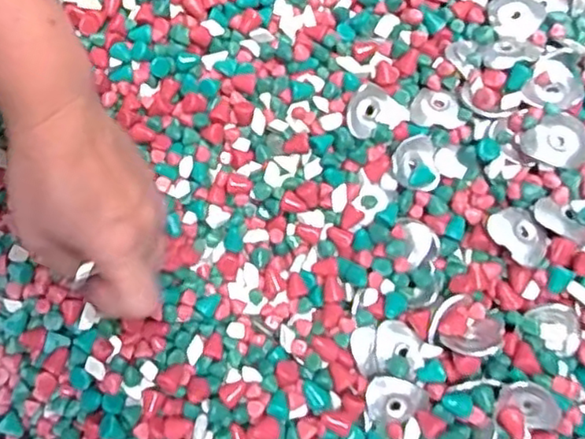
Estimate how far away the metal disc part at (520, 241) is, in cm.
38.0
